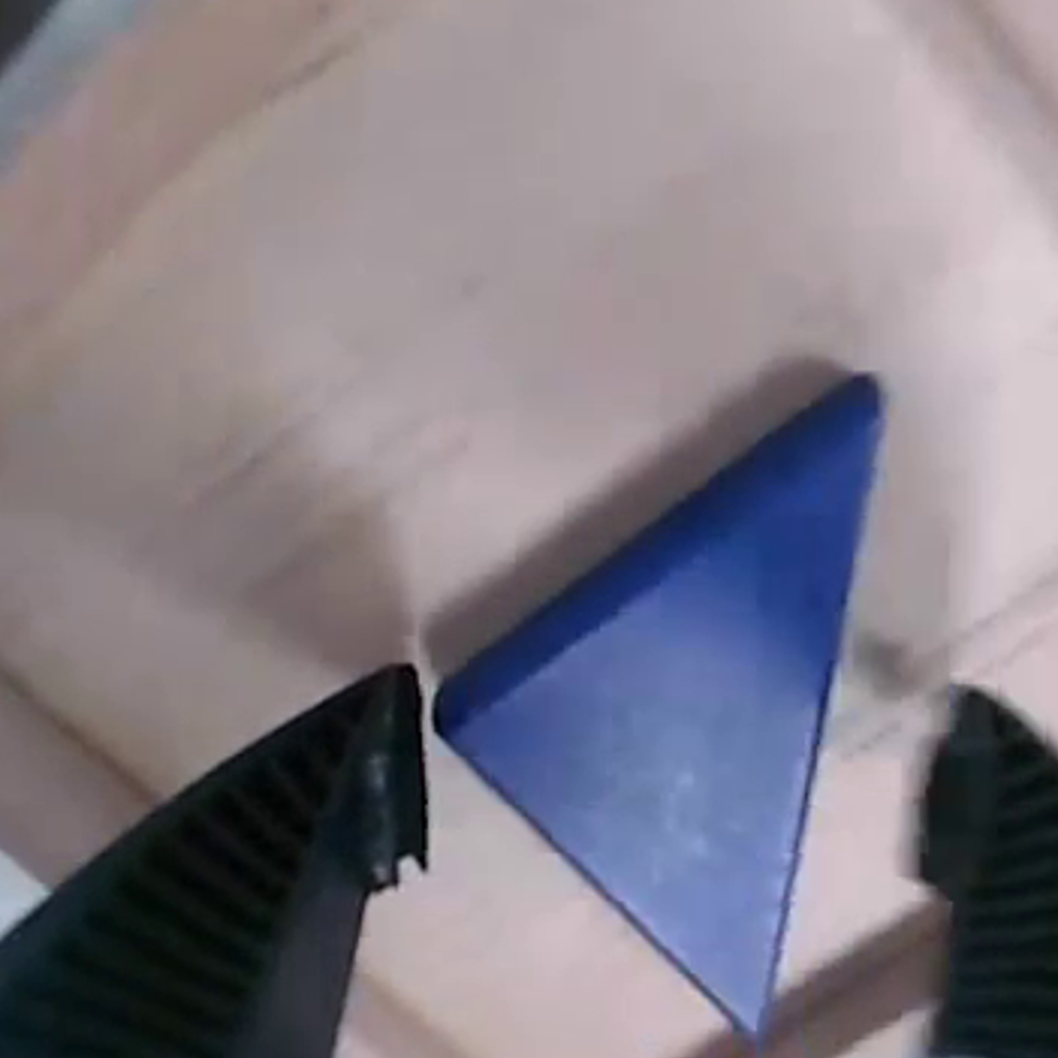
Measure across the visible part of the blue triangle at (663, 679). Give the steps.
True size ≈ 2.9 cm
Edge pixels: (491, 645), (828, 712)
Apparent size = √((828 - 491)² + (712 - 645)²) = 344 px
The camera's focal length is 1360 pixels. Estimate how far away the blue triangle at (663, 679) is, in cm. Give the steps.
Depth = focal length × true size / apparent size = 1360 × 2.9 / 344 = 11.5 cm
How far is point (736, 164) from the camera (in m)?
0.101
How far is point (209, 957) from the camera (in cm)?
9.1
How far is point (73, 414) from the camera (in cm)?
11.1
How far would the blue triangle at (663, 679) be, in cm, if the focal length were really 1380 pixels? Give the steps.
Depth = focal length × true size / apparent size = 1380 × 2.9 / 344 = 11.6 cm
